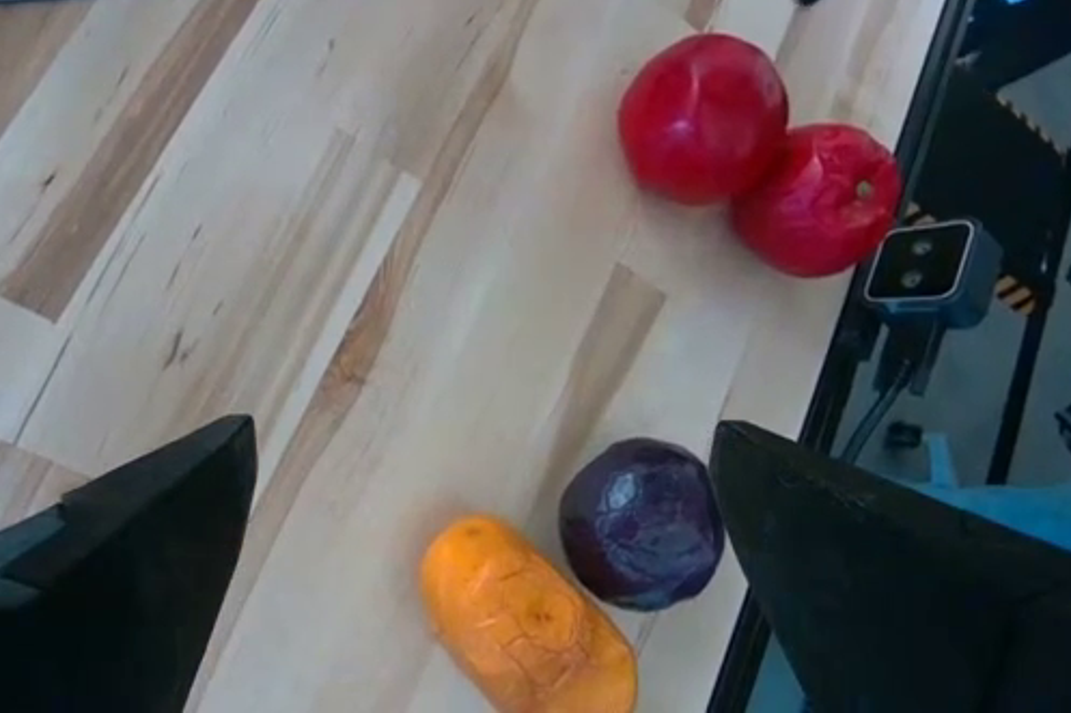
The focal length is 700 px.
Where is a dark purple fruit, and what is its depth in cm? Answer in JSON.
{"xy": [638, 507], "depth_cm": 25.1}
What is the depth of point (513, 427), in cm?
28.8
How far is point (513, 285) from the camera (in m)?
0.29
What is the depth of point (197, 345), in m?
0.24
